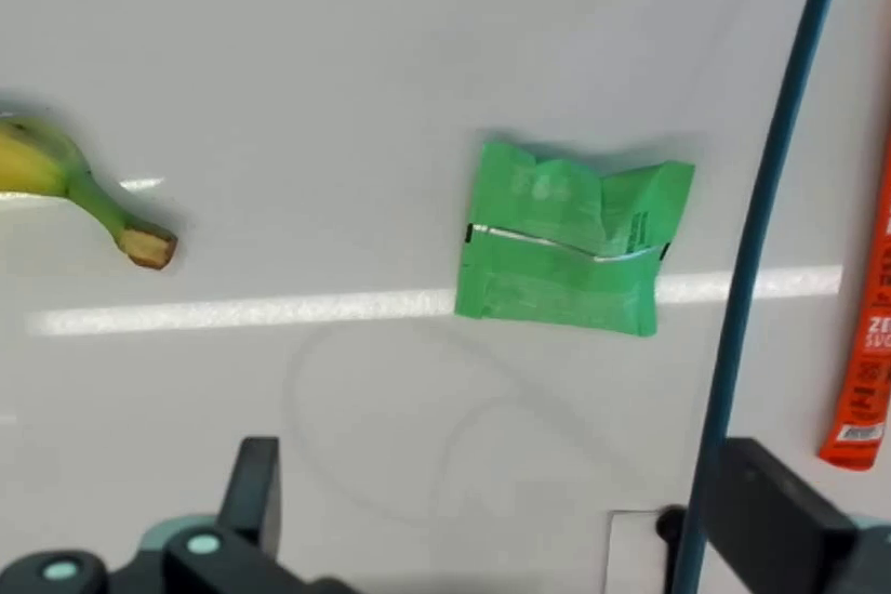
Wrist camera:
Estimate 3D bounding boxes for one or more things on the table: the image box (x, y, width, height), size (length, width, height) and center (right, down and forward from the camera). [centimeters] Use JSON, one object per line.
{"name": "green snack packet", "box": [455, 142, 239, 194], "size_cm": [9.5, 8.3, 2.5], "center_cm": [5.7, -2.5, 40.1]}

